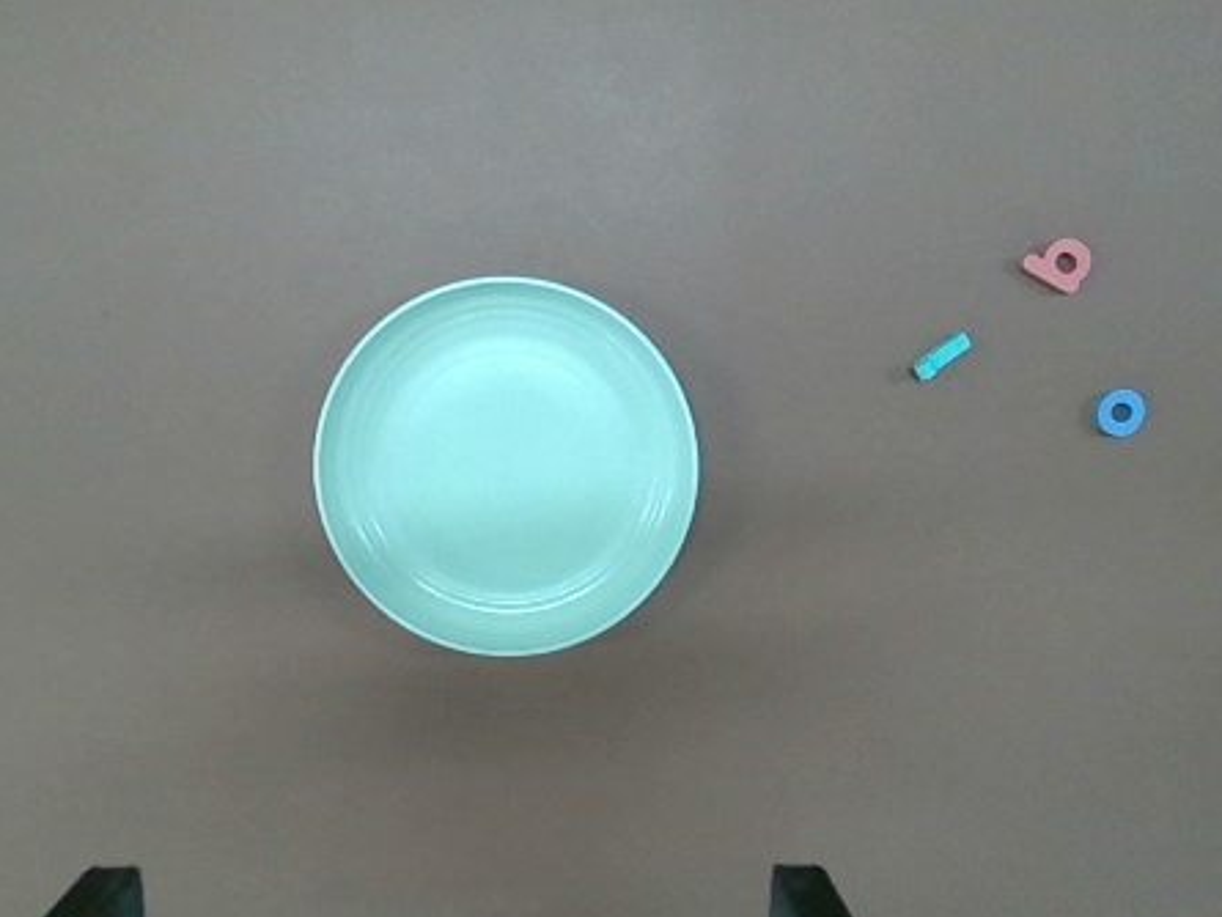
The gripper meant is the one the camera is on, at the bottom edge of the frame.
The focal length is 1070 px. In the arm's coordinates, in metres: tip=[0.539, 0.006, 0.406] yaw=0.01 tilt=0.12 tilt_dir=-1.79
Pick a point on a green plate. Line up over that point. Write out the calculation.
Green plate: pixel (503, 462)
Where the gripper would land: (529, 448)
Offset right in the picture ≈ -0.013 m
Offset up in the picture ≈ -0.007 m
Picture right, in the arm's axes = (cos(yaw), sin(yaw)) = (cos(0.01), sin(0.01)) = (1.000, 0.010)
Picture up, in the arm's axes = (-sin(yaw), cos(yaw)) = (-0.010, 1.000)
Move = offset right × picture right + offset up × picture up = -0.013 × (1.000, 0.010) + (-0.007) × (-0.010, 1.000) = (-0.013, -0.007) m
New position = tip + move = (0.539, 0.006) + (-0.013, -0.007) = (0.526, -0.001) m
Length of the move = √((-0.013)² + (-0.007)²) = 0.015 m
Lined up before the move (within 0.02 m)? 0.015 < 0.02, so yes
